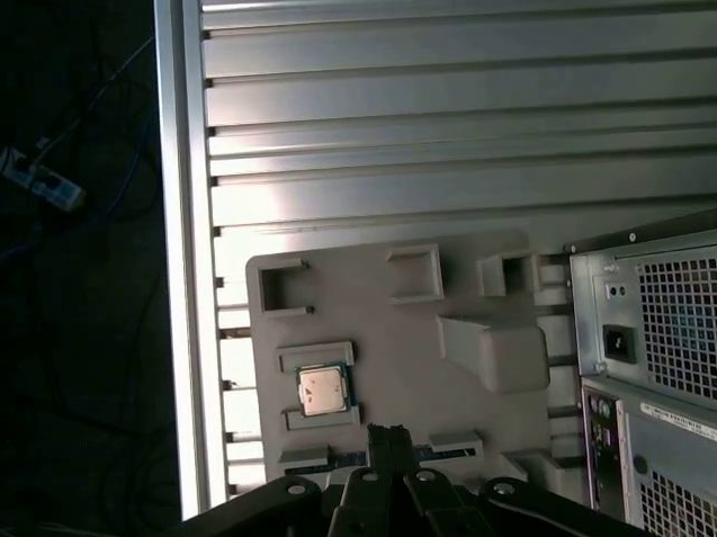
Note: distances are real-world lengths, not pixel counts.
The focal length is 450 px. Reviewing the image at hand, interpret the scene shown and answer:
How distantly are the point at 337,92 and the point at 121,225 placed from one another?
39.94 inches

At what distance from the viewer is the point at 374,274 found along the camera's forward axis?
34.0cm

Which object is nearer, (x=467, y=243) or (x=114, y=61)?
(x=467, y=243)

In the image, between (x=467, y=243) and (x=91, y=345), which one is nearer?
(x=467, y=243)

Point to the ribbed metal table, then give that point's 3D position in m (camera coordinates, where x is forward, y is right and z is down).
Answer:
[448, 112], at (0.356, 0.072, -0.125)

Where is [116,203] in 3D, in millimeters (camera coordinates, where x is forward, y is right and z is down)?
(1171, -640, -173)

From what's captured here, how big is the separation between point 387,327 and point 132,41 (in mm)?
1251

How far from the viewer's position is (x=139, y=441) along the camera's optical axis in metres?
1.127

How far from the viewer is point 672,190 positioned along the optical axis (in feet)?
1.163

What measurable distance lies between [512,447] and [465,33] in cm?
32.9

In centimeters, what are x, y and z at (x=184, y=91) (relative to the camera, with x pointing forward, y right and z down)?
(35.5, -13.9, -14.1)

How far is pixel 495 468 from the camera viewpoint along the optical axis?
0.333 meters

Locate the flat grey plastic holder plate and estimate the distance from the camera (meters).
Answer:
(381,325), 0.338 meters

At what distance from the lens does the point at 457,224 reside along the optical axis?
0.351 metres

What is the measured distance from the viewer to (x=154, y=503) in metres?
1.124

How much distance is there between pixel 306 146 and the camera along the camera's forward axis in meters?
0.353

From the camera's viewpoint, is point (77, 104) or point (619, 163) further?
point (77, 104)

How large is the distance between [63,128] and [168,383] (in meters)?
0.735

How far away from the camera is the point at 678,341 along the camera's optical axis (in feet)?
0.836
